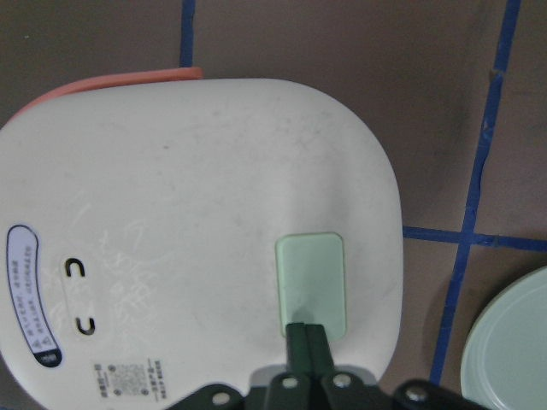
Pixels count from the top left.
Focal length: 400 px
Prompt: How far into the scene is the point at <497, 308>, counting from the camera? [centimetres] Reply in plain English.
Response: The camera sees the point at <497, 308> at a depth of 32.4 centimetres.

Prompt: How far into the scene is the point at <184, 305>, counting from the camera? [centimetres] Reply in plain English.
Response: The camera sees the point at <184, 305> at a depth of 15.7 centimetres.

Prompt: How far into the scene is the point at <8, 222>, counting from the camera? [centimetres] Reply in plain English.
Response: The camera sees the point at <8, 222> at a depth of 15.5 centimetres.

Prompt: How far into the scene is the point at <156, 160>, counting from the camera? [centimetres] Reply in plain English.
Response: The camera sees the point at <156, 160> at a depth of 14.7 centimetres.

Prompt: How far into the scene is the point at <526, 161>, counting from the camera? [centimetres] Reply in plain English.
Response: The camera sees the point at <526, 161> at a depth of 31.4 centimetres.

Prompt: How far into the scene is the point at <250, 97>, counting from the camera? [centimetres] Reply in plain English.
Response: The camera sees the point at <250, 97> at a depth of 14.7 centimetres.

